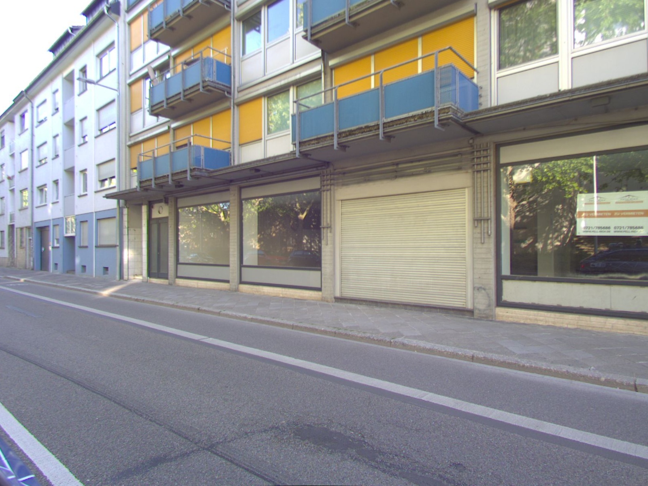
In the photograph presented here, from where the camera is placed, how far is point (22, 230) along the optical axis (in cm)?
3053

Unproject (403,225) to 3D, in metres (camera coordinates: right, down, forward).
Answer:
(1.80, -0.39, 9.23)

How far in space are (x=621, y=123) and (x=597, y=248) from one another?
14151 millimetres

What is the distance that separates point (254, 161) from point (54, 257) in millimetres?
19705

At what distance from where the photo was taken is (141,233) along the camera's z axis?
18.7 m

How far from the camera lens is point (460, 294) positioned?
27.5 feet

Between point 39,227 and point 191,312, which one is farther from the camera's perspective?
point 39,227

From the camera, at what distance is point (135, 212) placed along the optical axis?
1850 centimetres

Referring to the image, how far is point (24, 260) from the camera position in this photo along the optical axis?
2999 cm

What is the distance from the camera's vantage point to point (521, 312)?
7.60 m

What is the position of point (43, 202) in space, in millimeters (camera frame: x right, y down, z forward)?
(-19983, -2827, 28246)

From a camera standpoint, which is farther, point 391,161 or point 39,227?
point 39,227

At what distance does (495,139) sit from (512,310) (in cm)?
318

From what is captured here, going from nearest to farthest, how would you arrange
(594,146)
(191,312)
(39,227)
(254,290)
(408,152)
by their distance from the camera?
(594,146) < (408,152) < (191,312) < (254,290) < (39,227)

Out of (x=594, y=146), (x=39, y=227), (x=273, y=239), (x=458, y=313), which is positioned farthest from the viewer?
(x=39, y=227)

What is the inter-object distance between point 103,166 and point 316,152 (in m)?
15.7

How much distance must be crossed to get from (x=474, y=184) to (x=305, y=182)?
4656 millimetres

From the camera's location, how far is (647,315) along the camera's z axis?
21.2 ft

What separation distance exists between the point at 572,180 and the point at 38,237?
32.1 meters

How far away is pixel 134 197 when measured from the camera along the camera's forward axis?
16783 mm

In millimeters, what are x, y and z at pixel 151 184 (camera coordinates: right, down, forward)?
(-6016, -1984, 13923)

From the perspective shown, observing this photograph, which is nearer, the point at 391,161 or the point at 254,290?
the point at 391,161

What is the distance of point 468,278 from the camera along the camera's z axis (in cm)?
828
